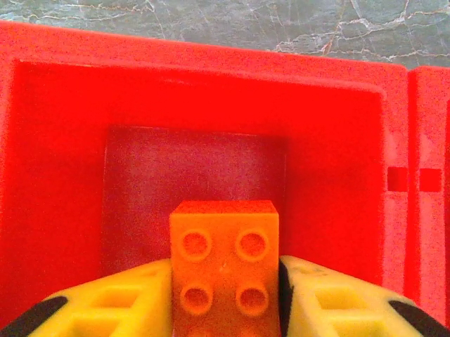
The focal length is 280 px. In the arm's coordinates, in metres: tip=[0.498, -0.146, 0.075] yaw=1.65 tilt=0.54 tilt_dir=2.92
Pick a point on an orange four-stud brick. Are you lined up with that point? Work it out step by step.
Orange four-stud brick: pixel (225, 267)
Where the gripper would land: (225, 271)
Error right in the image: about -0.003 m
Error up in the image: about 0.005 m
Image right, in the arm's axes = (cos(yaw), sin(yaw)) = (cos(1.65), sin(1.65)) = (-0.079, 0.997)
Image up, in the arm's axes = (-sin(yaw), cos(yaw)) = (-0.997, -0.079)
Move = error right * image right + error up * image up = -0.003 * (-0.079, 0.997) + 0.005 * (-0.997, -0.079) = (-0.005, -0.003) m
Goal = tip + move = (0.498, -0.146) + (-0.005, -0.003) = (0.493, -0.149) m
Distance to move = sqrt((-0.005)^2 + (-0.003)^2) = 0.006 m
Lined up (within 0.02 m)? 0.006 < 0.02, so yes
